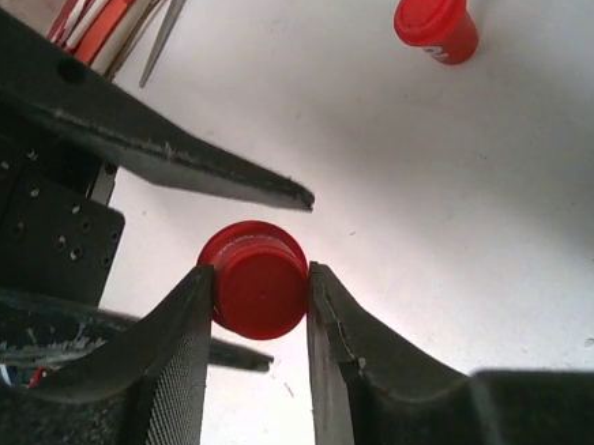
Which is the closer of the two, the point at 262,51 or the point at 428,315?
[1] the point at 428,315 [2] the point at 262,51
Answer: [1] the point at 428,315
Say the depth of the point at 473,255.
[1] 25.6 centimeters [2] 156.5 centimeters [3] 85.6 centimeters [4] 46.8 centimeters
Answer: [1] 25.6 centimeters
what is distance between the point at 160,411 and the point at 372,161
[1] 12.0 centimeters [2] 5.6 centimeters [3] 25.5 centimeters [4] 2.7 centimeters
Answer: [3] 25.5 centimeters
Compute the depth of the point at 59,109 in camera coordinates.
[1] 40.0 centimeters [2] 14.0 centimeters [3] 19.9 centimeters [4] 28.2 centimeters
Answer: [2] 14.0 centimeters
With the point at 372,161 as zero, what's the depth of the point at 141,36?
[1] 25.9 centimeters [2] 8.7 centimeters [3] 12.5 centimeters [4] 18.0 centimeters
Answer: [4] 18.0 centimeters
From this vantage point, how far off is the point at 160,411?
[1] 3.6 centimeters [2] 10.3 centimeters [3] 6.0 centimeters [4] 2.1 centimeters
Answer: [3] 6.0 centimeters
